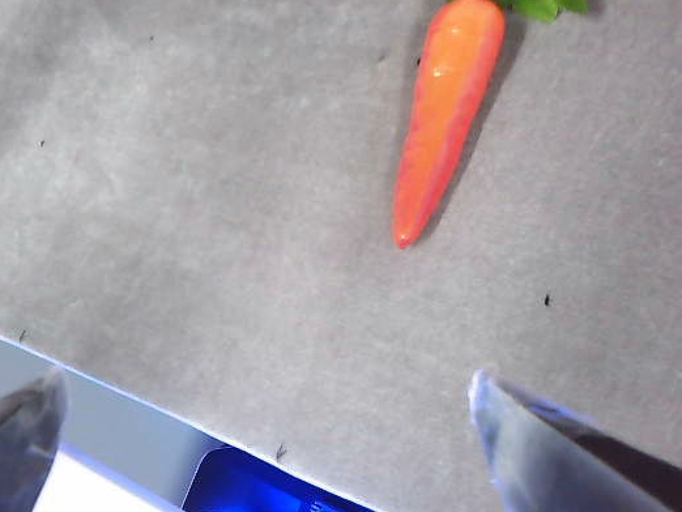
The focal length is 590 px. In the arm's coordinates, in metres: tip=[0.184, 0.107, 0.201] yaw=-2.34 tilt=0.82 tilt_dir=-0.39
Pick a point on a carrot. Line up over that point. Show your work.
Carrot: pixel (440, 111)
Where the gripper would land: (411, 453)
Error right in the picture: about 0.036 m
Error up in the picture: about 0.173 m
Picture right, in the arm's axes = (cos(yaw), sin(yaw)) = (cos(-2.34), sin(-2.34)) = (-0.696, -0.718)
Picture up, in the arm's axes = (-sin(yaw), cos(yaw)) = (0.718, -0.696)
Move = error right * picture right + error up * picture up = 0.036 * (-0.696, -0.718) + 0.173 * (0.718, -0.696) = (0.099, -0.146) m
New position = tip + move = (0.184, 0.107) + (0.099, -0.146) = (0.283, -0.039) m
Distance to move = sqrt(0.099^2 + (-0.146)^2) = 0.176 m
Already lined up (within 0.02 m)? 0.176 >= 0.02, so no
